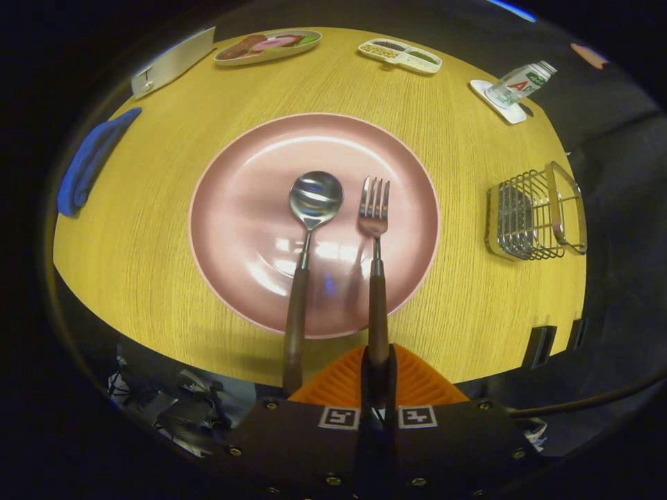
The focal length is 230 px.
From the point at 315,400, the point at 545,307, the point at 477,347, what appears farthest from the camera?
the point at 545,307

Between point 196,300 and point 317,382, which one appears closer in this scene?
point 317,382

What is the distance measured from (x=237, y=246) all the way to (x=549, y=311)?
1.437ft

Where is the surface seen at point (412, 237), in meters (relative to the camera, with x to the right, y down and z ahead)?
(0.070, -0.014, 0.196)

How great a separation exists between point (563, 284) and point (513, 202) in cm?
23.6

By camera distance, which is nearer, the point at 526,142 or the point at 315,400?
the point at 315,400

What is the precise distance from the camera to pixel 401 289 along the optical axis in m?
0.177

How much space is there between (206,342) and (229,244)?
0.337 feet

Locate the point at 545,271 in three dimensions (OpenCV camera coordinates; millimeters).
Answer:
(319, 36, 236)

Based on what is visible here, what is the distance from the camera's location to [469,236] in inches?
8.83

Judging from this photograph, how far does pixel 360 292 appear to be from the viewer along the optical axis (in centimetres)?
18.6

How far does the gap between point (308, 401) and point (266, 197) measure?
0.174 meters

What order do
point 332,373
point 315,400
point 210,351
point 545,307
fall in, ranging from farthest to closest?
point 545,307 → point 210,351 → point 332,373 → point 315,400

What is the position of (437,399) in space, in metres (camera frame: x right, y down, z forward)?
(0.039, 0.073, 0.068)

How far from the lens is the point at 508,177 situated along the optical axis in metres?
0.255

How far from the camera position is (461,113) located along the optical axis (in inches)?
10.56

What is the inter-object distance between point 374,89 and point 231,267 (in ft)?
1.044

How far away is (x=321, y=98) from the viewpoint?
0.229 meters

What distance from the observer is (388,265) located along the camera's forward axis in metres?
0.192

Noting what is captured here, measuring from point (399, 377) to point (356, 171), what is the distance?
0.640ft

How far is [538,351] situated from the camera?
0.195 m

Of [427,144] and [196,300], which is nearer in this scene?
[196,300]

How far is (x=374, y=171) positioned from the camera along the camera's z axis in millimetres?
207
